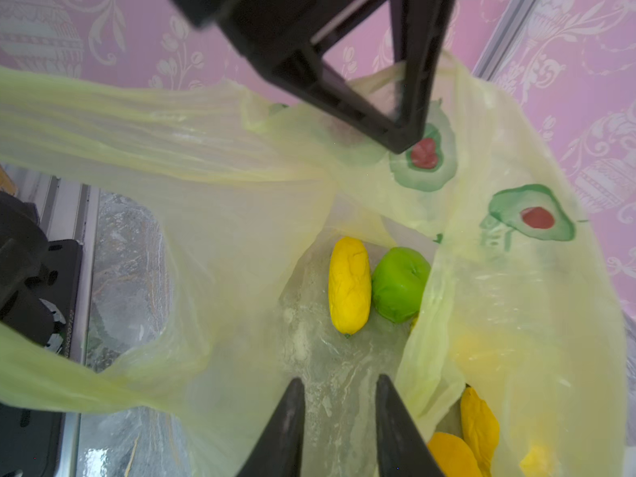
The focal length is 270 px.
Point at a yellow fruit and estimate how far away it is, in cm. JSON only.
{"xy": [348, 269], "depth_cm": 30.4}
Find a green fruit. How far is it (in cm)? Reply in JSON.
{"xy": [399, 278], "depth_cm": 29.3}
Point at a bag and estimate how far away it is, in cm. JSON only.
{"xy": [278, 162], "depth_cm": 13.1}
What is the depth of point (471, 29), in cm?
54.3
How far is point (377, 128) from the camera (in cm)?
11.2
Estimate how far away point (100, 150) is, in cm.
9.5
